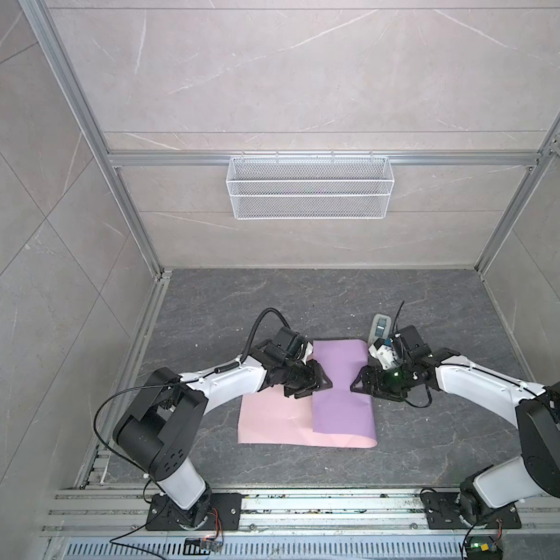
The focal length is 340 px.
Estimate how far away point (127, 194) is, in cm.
101.5
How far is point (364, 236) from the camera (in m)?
1.166
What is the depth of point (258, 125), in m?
0.880
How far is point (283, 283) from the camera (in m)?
1.191
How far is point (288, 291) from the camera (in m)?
1.166
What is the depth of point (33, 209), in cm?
71.3
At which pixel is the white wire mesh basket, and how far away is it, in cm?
(254, 193), 95.2 cm
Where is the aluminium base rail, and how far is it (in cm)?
(276, 523), 74.3 cm
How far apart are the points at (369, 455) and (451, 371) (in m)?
0.348
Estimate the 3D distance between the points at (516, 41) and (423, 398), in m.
0.809
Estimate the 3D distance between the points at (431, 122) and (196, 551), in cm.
115.3
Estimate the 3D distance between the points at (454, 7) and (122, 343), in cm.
121.0
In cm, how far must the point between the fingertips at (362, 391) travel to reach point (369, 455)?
15.1
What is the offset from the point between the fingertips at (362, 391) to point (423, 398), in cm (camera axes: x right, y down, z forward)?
10.8, -2.4, -14.2
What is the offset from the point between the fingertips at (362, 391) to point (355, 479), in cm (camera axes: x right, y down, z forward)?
-3.1, 18.4, -8.3
